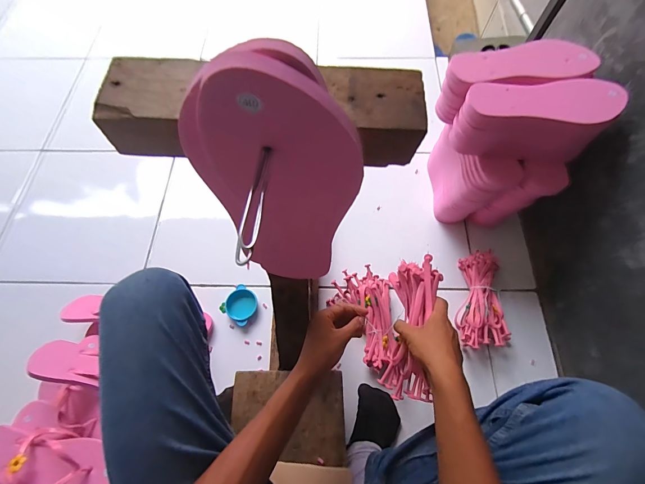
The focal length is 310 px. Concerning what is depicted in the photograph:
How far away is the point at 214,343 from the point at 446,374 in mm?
498

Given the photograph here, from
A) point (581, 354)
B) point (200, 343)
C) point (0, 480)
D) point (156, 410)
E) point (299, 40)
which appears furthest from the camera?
point (299, 40)

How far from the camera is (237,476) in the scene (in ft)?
1.129

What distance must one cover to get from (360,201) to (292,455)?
22.35 inches

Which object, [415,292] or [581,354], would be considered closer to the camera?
[415,292]

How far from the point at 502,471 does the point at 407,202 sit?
0.607m

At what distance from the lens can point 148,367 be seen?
0.352 m

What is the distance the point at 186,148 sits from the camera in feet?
0.677

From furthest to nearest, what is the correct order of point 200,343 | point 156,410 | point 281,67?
1. point 200,343
2. point 156,410
3. point 281,67

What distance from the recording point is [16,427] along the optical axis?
1.696ft

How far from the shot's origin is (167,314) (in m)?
0.376

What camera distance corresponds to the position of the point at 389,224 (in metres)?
0.801

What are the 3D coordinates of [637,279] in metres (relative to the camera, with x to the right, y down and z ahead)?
(0.506, 0.060, 0.505)

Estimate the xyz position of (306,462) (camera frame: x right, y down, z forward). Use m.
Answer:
(-0.026, 0.363, 0.519)

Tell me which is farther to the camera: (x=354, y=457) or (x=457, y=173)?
(x=457, y=173)

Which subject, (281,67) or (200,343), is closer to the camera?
(281,67)

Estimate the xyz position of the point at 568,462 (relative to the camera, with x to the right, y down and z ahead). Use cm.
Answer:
(24.2, 21.7, 31.0)

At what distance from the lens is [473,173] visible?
61.1cm

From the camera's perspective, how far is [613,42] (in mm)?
557

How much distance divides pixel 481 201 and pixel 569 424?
44.9 centimetres

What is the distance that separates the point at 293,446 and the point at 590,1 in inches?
38.49

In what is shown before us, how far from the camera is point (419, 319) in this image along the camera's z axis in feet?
1.600

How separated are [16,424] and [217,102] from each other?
694 millimetres
